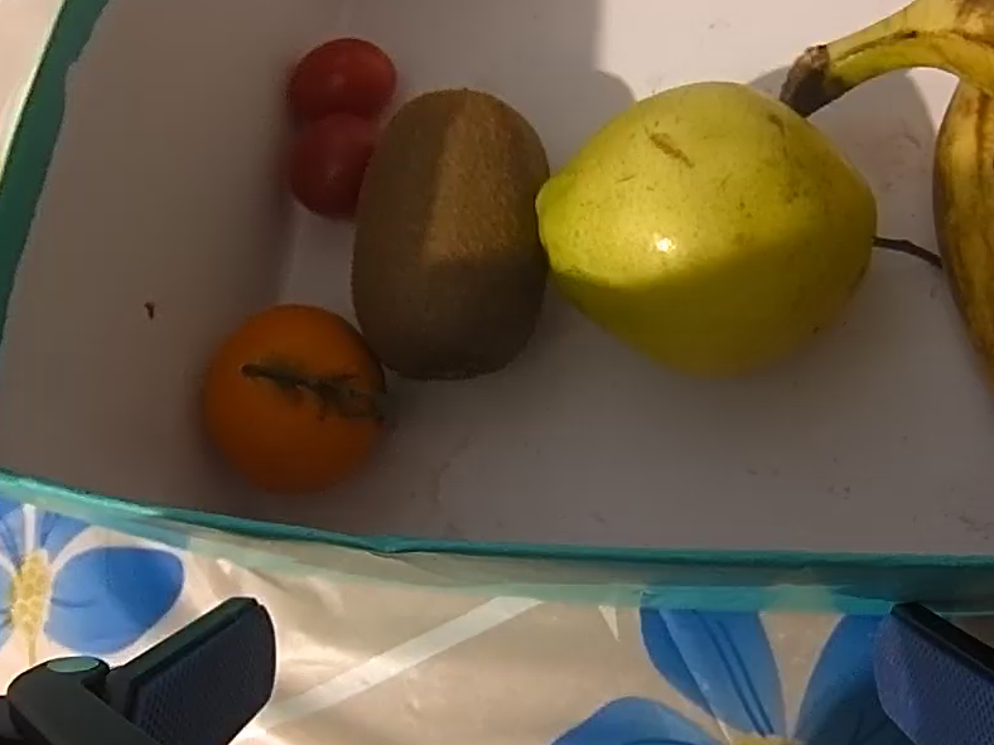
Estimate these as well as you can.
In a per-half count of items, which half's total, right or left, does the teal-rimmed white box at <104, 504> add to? left
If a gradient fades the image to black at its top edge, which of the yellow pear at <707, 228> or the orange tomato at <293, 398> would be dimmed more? the yellow pear
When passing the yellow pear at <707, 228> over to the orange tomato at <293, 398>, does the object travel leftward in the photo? yes
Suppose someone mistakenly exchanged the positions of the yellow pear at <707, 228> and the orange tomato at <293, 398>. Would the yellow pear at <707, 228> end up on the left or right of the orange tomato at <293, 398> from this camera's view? left
